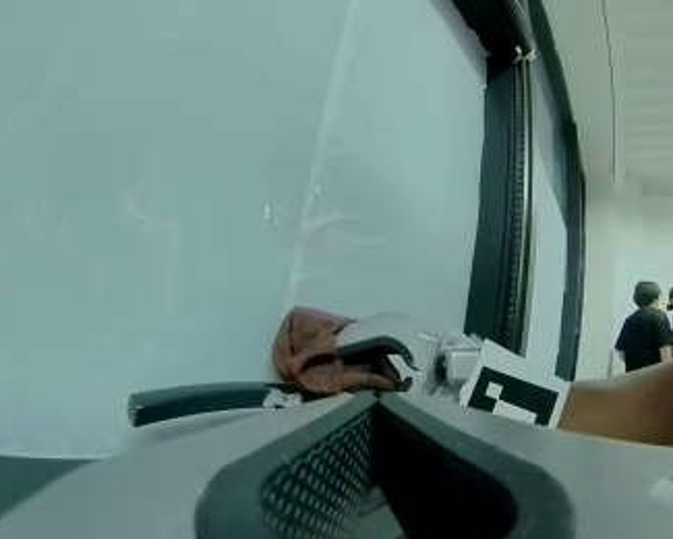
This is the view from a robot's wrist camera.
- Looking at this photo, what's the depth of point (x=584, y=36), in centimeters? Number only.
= 114.1
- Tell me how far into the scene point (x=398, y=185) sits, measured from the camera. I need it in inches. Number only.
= 14.7
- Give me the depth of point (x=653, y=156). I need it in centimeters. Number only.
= 203.9
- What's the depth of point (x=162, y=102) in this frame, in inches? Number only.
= 7.3
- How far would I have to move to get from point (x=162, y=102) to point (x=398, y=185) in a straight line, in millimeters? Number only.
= 274
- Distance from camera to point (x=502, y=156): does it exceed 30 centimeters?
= Yes
